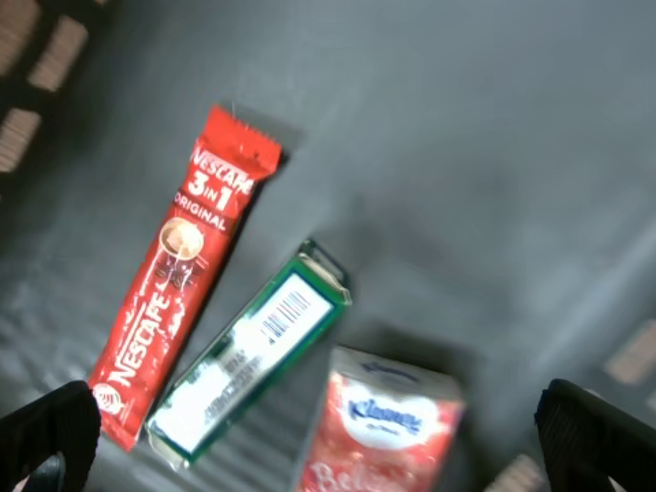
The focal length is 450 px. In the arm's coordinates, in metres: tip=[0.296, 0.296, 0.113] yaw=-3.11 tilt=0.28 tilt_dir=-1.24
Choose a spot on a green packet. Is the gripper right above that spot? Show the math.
Green packet: pixel (299, 302)
Going straight down, the gripper lands at: (334, 305)
Gap right in the image ≈ -0.013 m
Gap up in the image ≈ 0.000 m
Image right, in the arm's axes = (cos(yaw), sin(yaw)) = (cos(-3.11), sin(-3.11)) = (-1.000, -0.032)
Image up, in the arm's axes = (-sin(yaw), cos(yaw)) = (0.032, -1.000)
Move = gap right × image right + gap up × image up = -0.013 × (-1.000, -0.032) + 0.000 × (0.032, -1.000) = (0.013, 0.000) m
Target = tip + move = (0.296, 0.296) + (0.013, 0.000) = (0.309, 0.296) m
Length of the move = √(0.013² + 0.000²) = 0.013 m
Lined up (within 0.02 m)? 0.013 < 0.02, so yes
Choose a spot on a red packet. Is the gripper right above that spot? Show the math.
Red packet: pixel (235, 155)
Going straight down, the gripper lands at: (334, 305)
Gap right in the image ≈ -0.040 m
Gap up in the image ≈ 0.053 m
Image right, in the arm's axes = (cos(yaw), sin(yaw)) = (cos(-3.11), sin(-3.11)) = (-1.000, -0.032)
Image up, in the arm's axes = (-sin(yaw), cos(yaw)) = (0.032, -1.000)
Move = gap right × image right + gap up × image up = -0.040 × (-1.000, -0.032) + 0.053 × (0.032, -1.000) = (0.042, -0.052) m
Target = tip + move = (0.296, 0.296) + (0.042, -0.052) = (0.338, 0.244) m
Length of the move = √(0.042² + (-0.052)²) = 0.067 m
Lined up (within 0.02 m)? 0.067 ≥ 0.02, so no
